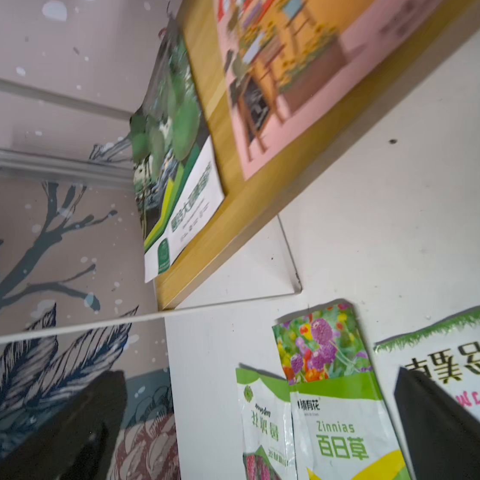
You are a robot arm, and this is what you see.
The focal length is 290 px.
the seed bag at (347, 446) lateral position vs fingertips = right 8.1 cm
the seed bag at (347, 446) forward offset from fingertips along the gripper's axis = 8.9 cm
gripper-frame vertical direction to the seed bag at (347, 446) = down
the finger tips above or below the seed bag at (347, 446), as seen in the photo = above
